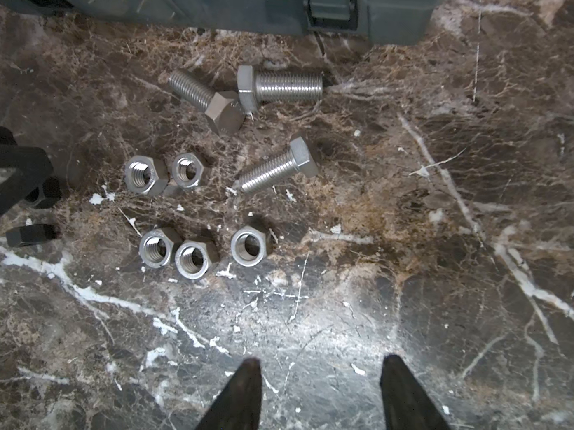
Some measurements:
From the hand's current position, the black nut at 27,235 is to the left.
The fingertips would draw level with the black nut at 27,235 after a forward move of 10.2 centimetres.
